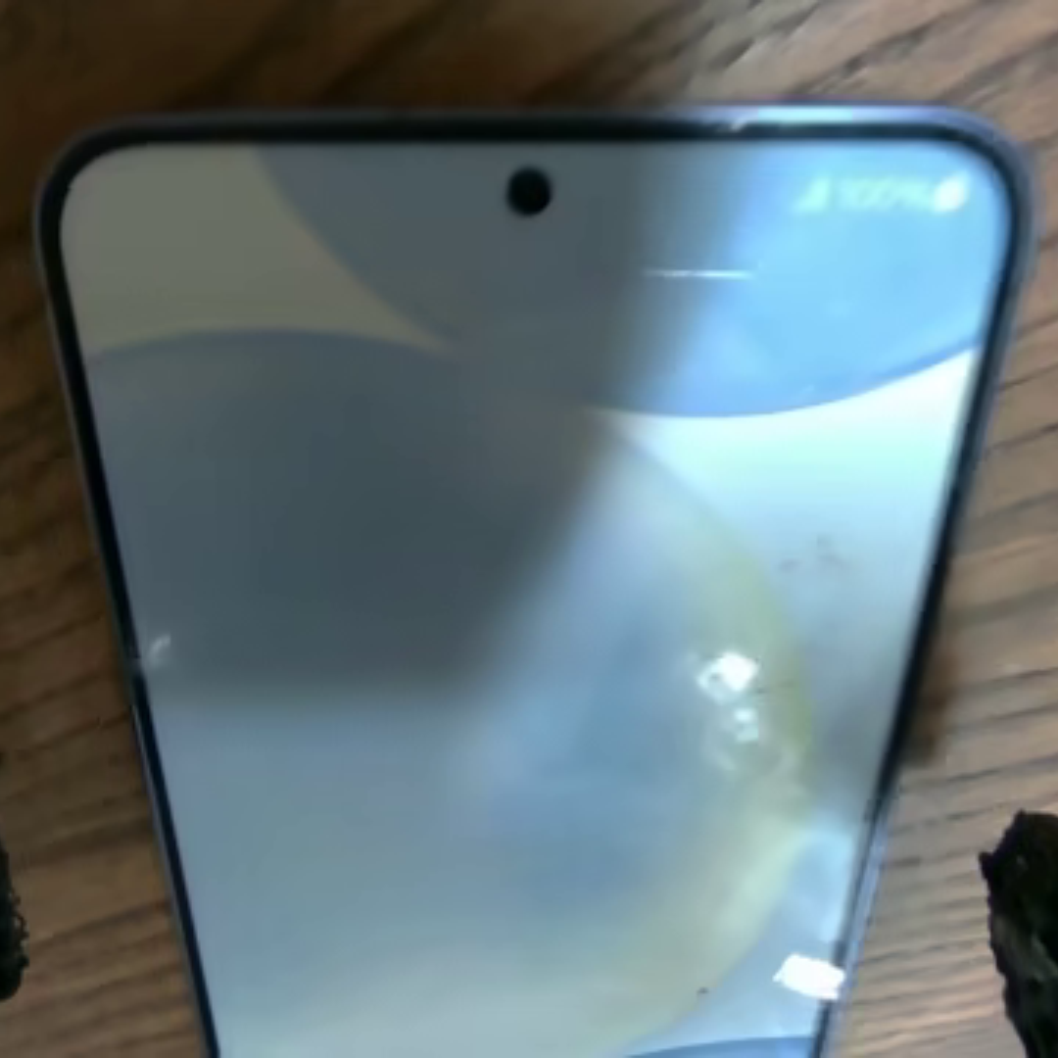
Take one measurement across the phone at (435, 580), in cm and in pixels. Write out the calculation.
Real size ~ 8.1 cm
Endpoints: (110, 580), (941, 580)
Apparent size = 941 - 110 = 831 px
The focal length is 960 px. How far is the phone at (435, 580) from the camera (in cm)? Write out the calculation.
Distance from the camera = focal length * real size / apparent size = 960 * 8.1 / 831 = 9.4 cm
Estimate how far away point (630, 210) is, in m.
0.078
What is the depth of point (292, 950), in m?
0.115
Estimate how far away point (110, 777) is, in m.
0.106
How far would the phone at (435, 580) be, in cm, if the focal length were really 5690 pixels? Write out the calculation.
Distance from the camera = focal length * real size / apparent size = 5690 * 8.1 / 831 = 55.5 cm
